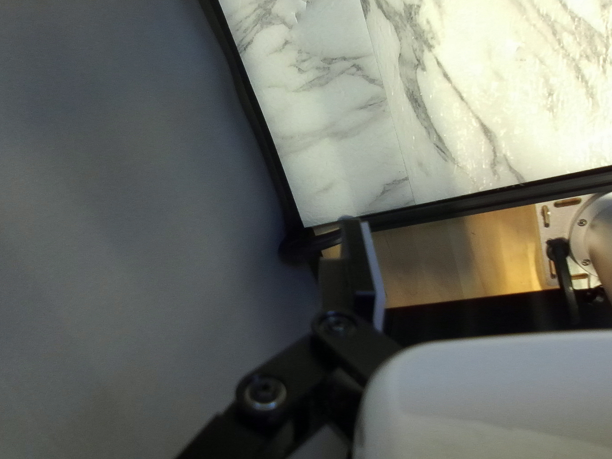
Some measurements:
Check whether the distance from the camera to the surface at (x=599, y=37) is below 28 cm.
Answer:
No.
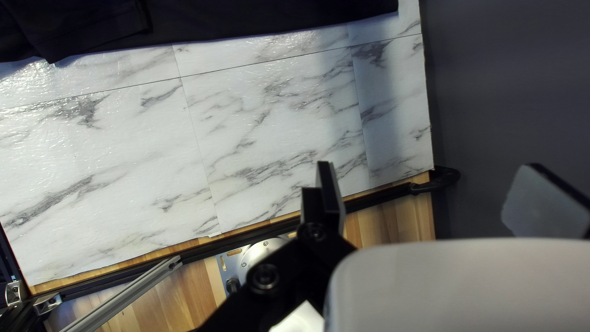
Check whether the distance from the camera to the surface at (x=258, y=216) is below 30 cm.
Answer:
No.
